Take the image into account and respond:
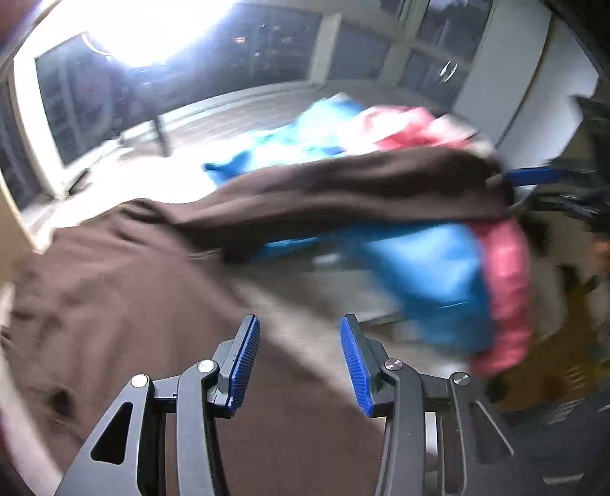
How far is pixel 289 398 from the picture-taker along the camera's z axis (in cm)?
20.5

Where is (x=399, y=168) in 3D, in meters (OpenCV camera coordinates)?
(0.085, -0.078, 0.184)

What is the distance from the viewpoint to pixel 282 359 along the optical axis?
228 millimetres

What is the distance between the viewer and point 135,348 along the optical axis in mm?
192

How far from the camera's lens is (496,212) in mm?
167

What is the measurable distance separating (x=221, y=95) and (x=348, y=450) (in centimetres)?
74.2

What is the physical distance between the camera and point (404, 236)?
202 mm

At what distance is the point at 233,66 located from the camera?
434mm

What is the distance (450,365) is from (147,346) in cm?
35.8

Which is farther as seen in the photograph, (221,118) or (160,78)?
(221,118)

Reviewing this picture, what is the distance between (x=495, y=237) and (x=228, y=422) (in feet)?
1.02

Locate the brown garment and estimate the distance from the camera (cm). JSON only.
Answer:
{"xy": [126, 305], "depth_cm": 21.3}

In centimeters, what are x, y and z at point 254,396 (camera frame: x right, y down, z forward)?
(-4.8, 13.9, 20.0)

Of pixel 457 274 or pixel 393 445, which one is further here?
pixel 457 274

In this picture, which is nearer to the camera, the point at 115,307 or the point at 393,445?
the point at 393,445

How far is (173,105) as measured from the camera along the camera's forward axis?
0.40 metres

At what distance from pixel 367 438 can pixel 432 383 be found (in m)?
0.20

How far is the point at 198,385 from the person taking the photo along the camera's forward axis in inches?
2.41
